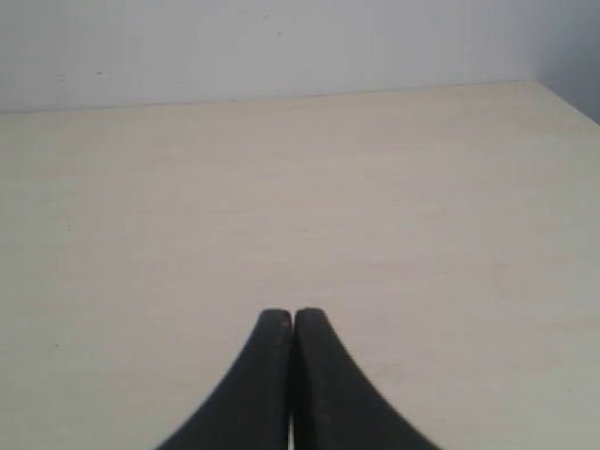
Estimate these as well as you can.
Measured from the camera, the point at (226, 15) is 59.1 cm away.
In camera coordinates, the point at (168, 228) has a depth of 45.8 cm.
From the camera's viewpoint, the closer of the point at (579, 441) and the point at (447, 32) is the point at (579, 441).
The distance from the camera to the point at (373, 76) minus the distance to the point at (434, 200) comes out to 17.1 cm.
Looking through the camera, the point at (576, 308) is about 39.8 cm away.
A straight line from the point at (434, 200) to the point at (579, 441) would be 23.3 cm long.
